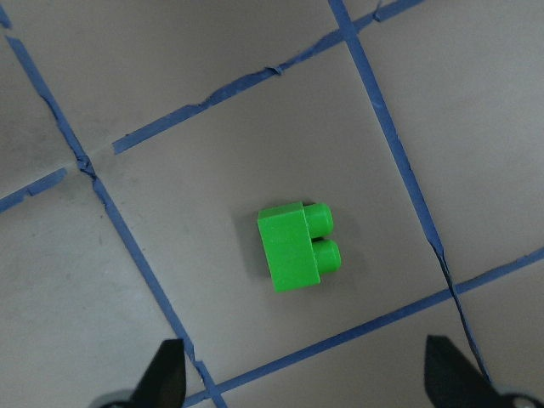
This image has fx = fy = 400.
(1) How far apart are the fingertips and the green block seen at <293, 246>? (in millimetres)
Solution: 152 millimetres.
